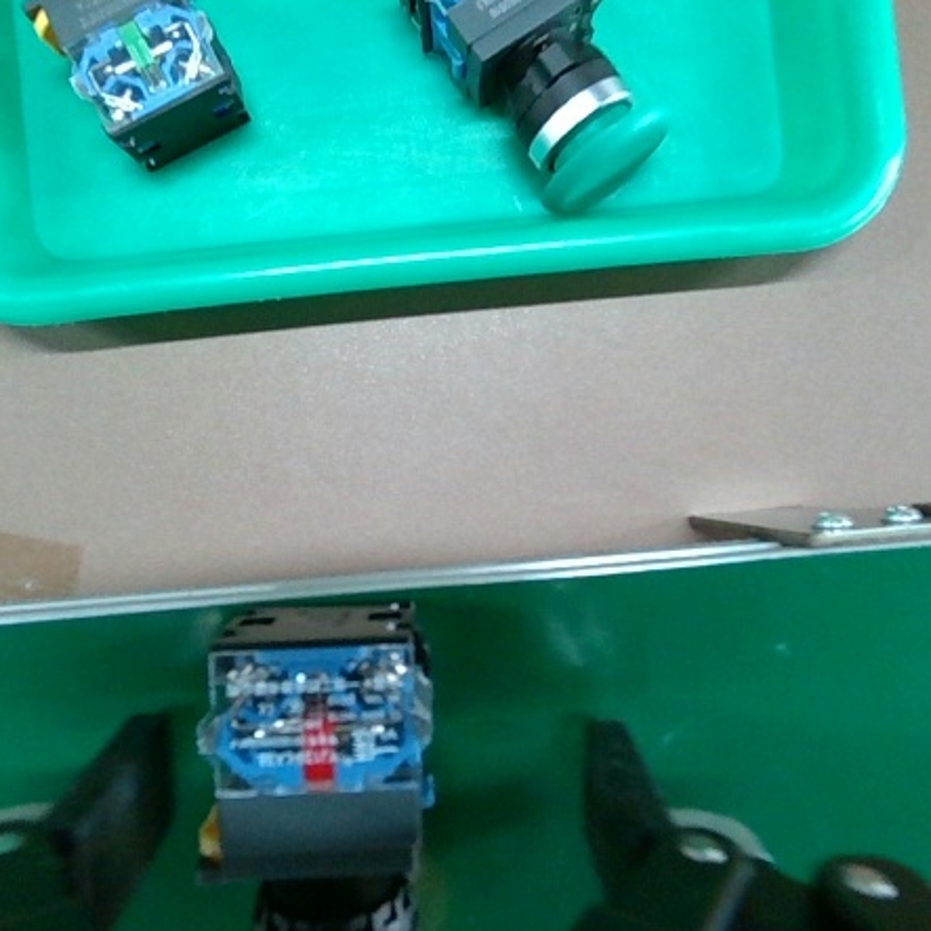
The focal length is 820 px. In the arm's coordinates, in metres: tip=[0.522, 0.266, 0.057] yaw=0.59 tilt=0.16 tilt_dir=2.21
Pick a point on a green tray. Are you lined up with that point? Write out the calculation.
Green tray: at (391, 263)
Where the gripper would land: (384, 749)
Error right in the picture ≈ -0.001 m
Error up in the picture ≈ 0.109 m
Picture right, in the arm's axes = (cos(yaw), sin(yaw)) = (cos(0.59), sin(0.59)) = (0.831, 0.556)
Picture up, in the arm's axes = (-sin(yaw), cos(yaw)) = (-0.556, 0.831)
Move = error right × picture right + error up × picture up = -0.001 × (0.831, 0.556) + 0.109 × (-0.556, 0.831) = (-0.061, 0.090) m
New position = tip + move = (0.522, 0.266) + (-0.061, 0.090) = (0.461, 0.356) m
Distance to move = √((-0.061)² + 0.090²) = 0.109 m
Lined up (within 0.02 m)? 0.109 ≥ 0.02, so no
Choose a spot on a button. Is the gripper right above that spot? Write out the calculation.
Button: at (318, 755)
Where the gripper would land: (384, 749)
Error right in the picture ≈ -0.008 m
Error up in the picture ≈ 0.011 m
Picture right, in the arm's axes = (cos(yaw), sin(yaw)) = (cos(0.59), sin(0.59)) = (0.831, 0.556)
Picture up, in the arm's axes = (-sin(yaw), cos(yaw)) = (-0.556, 0.831)
Move = error right × picture right + error up × picture up = -0.008 × (0.831, 0.556) + 0.011 × (-0.556, 0.831) = (-0.013, 0.005) m
New position = tip + move = (0.522, 0.266) + (-0.013, 0.005) = (0.509, 0.271) m
Distance to move = √((-0.013)² + 0.005²) = 0.014 m
Lined up (within 0.02 m)? 0.014 < 0.02, so yes
